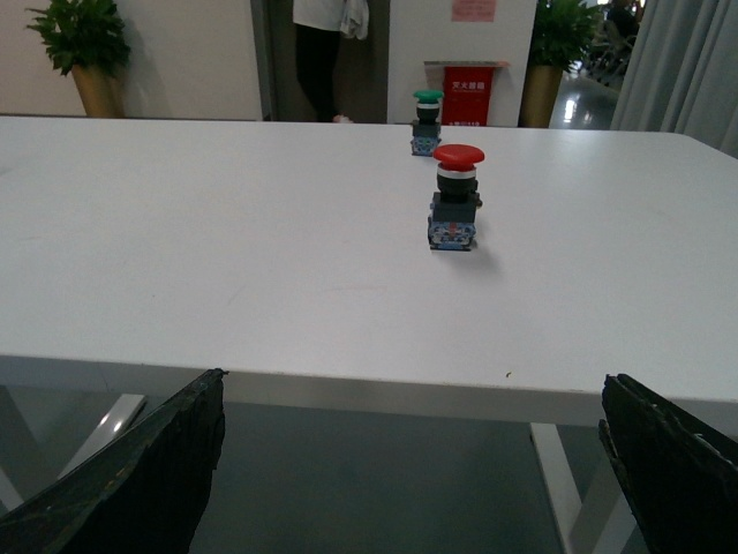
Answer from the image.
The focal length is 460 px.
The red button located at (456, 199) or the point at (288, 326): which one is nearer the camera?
Pretty sure it's the point at (288, 326).
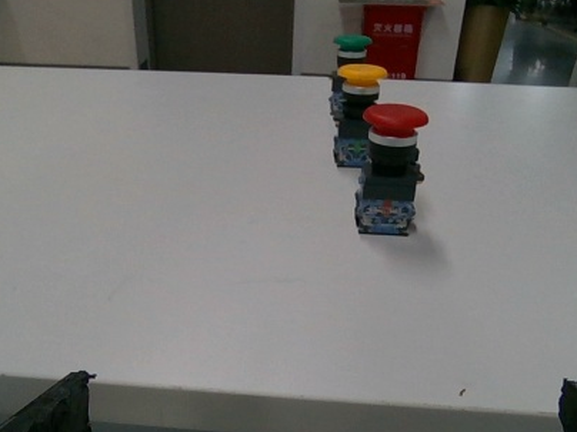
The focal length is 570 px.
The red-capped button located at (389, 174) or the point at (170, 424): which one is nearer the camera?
Pretty sure it's the point at (170, 424).
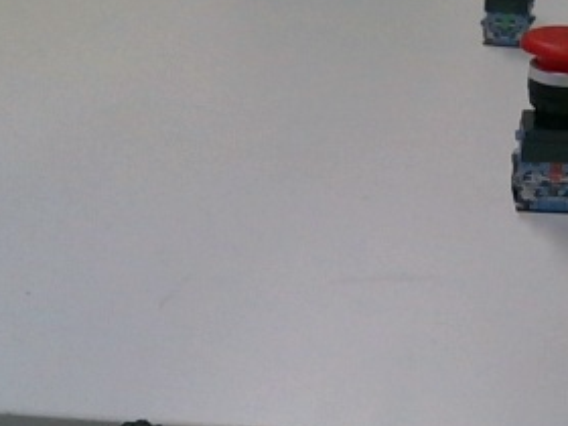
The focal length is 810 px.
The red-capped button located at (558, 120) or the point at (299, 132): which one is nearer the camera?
Pretty sure it's the red-capped button located at (558, 120).
